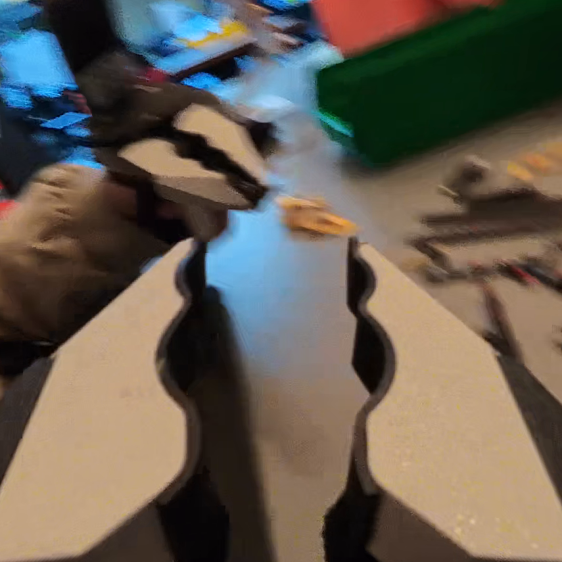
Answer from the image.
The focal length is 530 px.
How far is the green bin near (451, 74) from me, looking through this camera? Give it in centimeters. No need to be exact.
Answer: 56 cm.
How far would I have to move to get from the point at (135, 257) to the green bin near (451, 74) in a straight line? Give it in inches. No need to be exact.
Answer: 15 in.
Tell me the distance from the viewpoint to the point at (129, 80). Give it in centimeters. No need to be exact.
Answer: 37 cm.
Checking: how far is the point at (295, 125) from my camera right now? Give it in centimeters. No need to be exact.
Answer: 96 cm.
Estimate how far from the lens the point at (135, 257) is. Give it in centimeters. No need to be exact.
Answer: 44 cm.
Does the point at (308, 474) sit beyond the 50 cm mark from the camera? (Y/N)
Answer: N.
